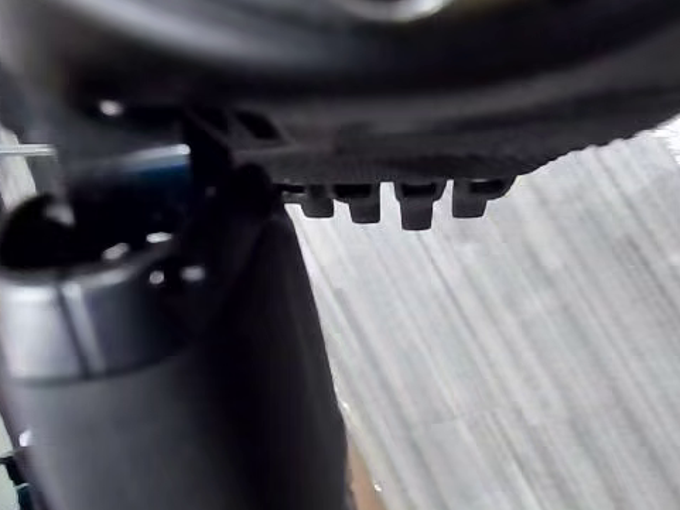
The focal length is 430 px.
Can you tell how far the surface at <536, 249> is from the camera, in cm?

approx. 69.8 centimetres

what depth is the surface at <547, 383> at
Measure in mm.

approx. 763 millimetres

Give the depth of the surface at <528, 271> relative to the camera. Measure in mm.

approx. 719 millimetres

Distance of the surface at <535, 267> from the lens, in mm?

approx. 709 millimetres

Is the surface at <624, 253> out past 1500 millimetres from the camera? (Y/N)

N

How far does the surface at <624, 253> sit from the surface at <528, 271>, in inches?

approx. 5.7 inches

